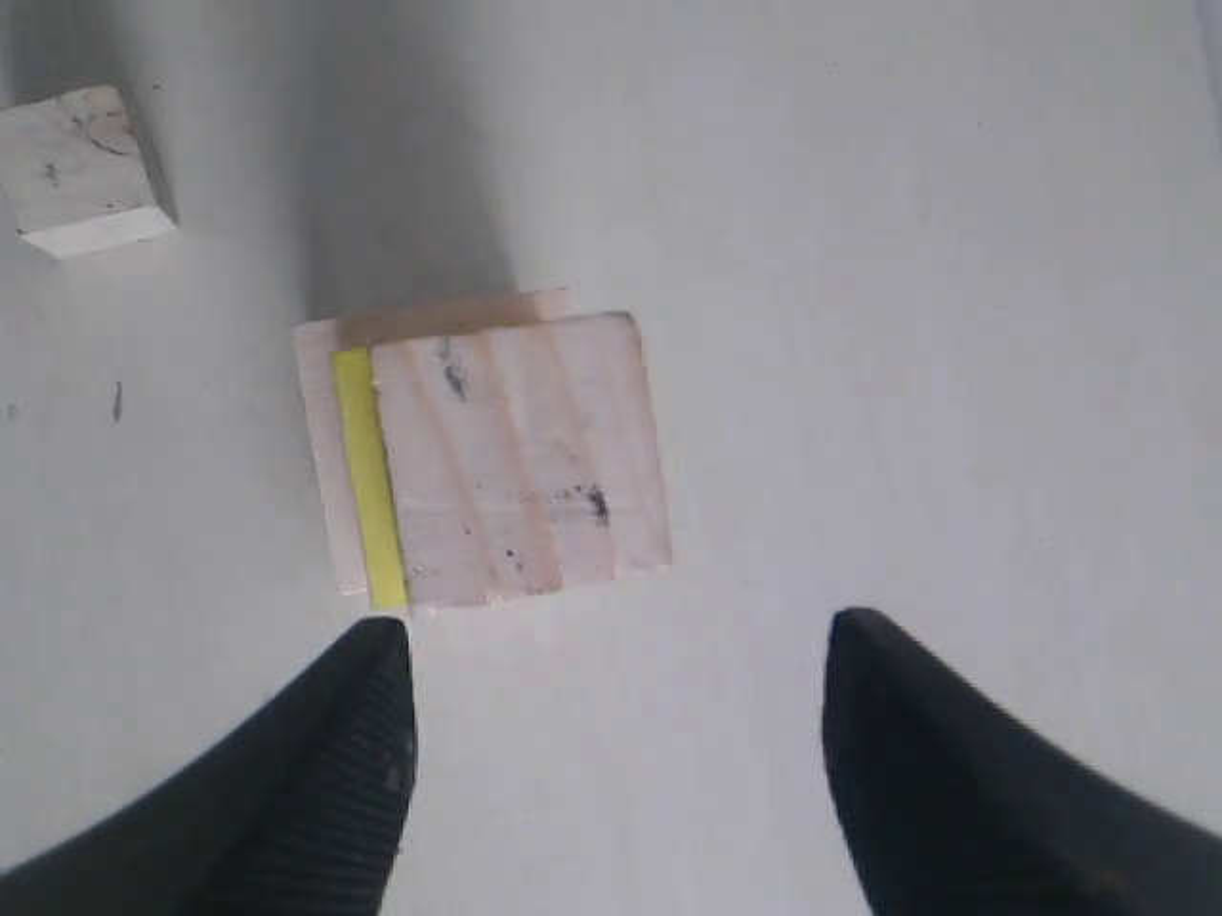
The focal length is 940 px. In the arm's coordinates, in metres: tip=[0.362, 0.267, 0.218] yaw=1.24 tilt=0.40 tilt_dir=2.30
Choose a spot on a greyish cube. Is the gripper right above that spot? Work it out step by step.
Greyish cube: at (520, 458)
Going straight down, the gripper lands at: (549, 596)
Error right in the image ≈ -0.006 m
Error up in the image ≈ 0.026 m
Image right, in the arm's axes = (cos(yaw), sin(yaw)) = (cos(1.24), sin(1.24)) = (0.325, 0.946)
Image up, in the arm's axes = (-sin(yaw), cos(yaw)) = (-0.946, 0.325)
Move = error right × image right + error up × image up = -0.006 × (0.325, 0.946) + 0.026 × (-0.946, 0.325) = (-0.027, 0.003) m
Goal = tip + move = (0.362, 0.267) + (-0.027, 0.003) = (0.335, 0.270) m
Distance to move = √((-0.027)² + 0.003²) = 0.027 m
Lined up (within 0.02 m)? 0.027 ≥ 0.02, so no
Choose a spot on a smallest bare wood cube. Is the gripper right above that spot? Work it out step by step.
Smallest bare wood cube: at (79, 168)
Going straight down, the gripper lands at: (549, 596)
Error right in the image ≈ -0.129 m
Error up in the image ≈ 0.110 m
Image right, in the arm's axes = (cos(yaw), sin(yaw)) = (cos(1.24), sin(1.24)) = (0.325, 0.946)
Image up, in the arm's axes = (-sin(yaw), cos(yaw)) = (-0.946, 0.325)
Move = error right × image right + error up × image up = -0.129 × (0.325, 0.946) + 0.110 × (-0.946, 0.325) = (-0.146, -0.086) m
Goal = tip + move = (0.362, 0.267) + (-0.146, -0.086) = (0.216, 0.181) m
Distance to move = √((-0.146)² + (-0.086)²) = 0.169 m
Lined up (within 0.02 m)? 0.169 ≥ 0.02, so no
